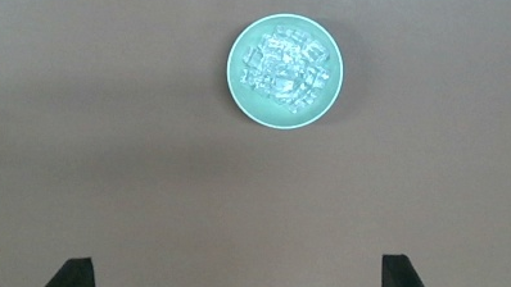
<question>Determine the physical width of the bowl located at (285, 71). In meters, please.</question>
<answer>0.137 m.</answer>
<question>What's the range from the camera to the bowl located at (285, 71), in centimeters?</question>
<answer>60.2 cm.</answer>
